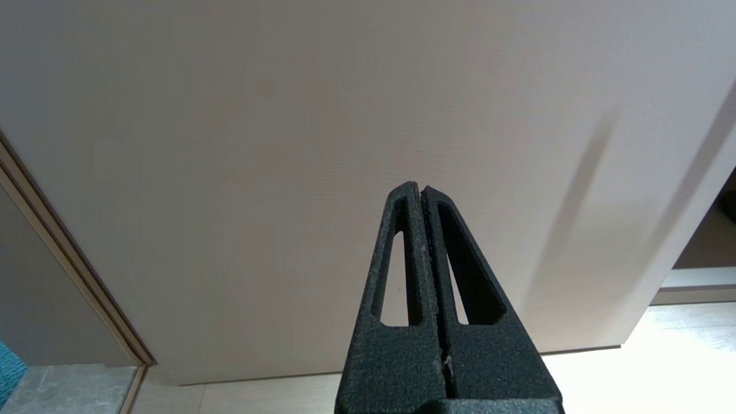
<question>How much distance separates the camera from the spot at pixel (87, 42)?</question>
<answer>44.0 cm.</answer>
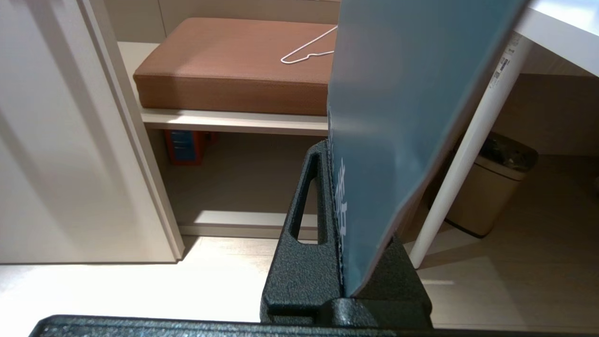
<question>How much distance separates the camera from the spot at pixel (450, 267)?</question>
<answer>93.4 cm.</answer>
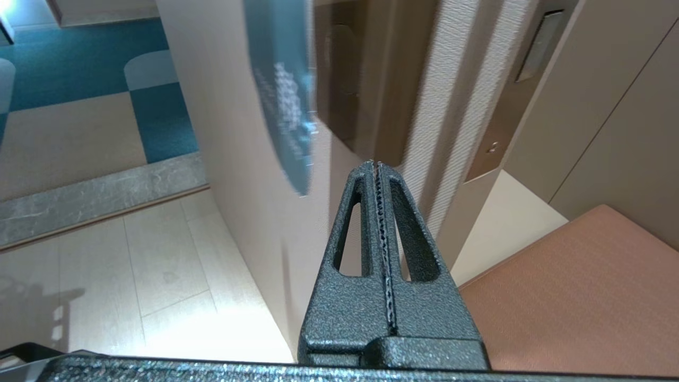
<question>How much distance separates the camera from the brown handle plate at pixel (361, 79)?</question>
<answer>17.8 cm.</answer>
